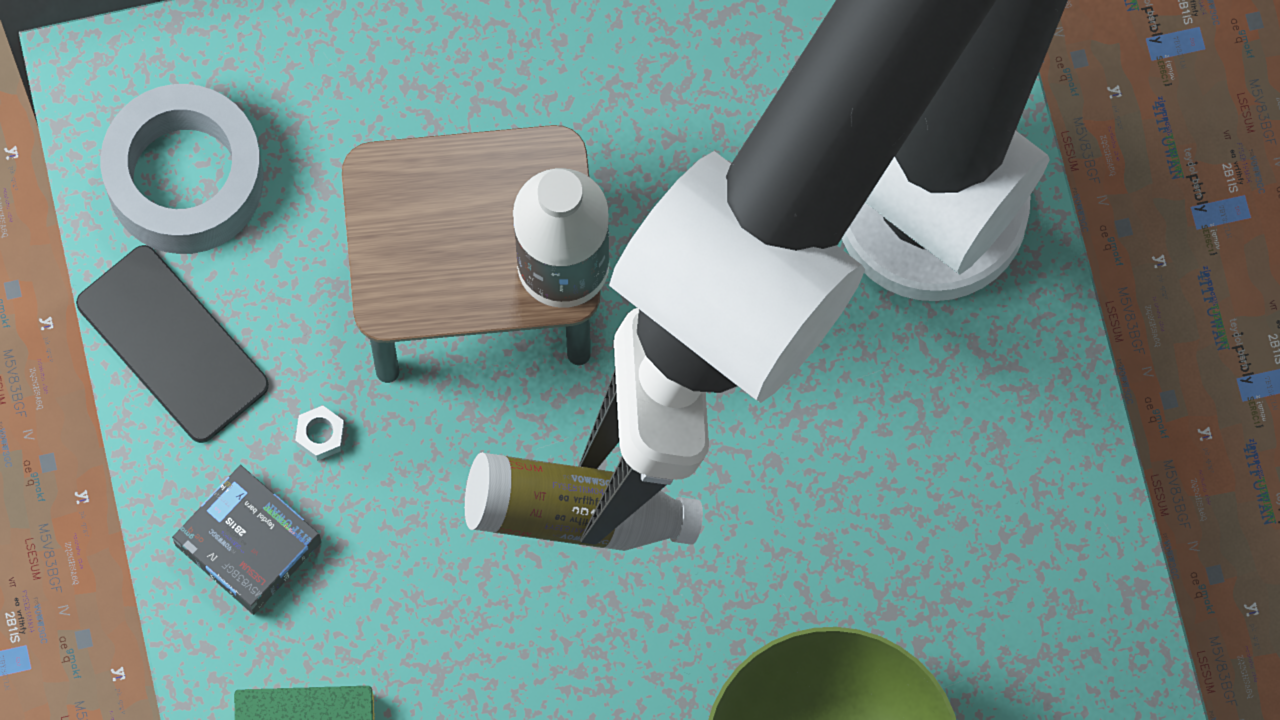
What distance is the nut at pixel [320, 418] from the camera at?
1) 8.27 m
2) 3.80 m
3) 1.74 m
2
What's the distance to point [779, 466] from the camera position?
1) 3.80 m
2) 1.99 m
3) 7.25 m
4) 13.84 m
1
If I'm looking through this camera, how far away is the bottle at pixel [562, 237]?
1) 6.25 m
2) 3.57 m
2
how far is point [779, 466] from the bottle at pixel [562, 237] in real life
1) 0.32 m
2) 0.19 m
1
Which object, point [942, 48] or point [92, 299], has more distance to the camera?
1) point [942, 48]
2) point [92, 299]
2
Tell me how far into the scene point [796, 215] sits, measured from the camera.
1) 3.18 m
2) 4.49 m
1
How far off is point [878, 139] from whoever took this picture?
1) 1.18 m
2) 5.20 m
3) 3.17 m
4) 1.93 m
3
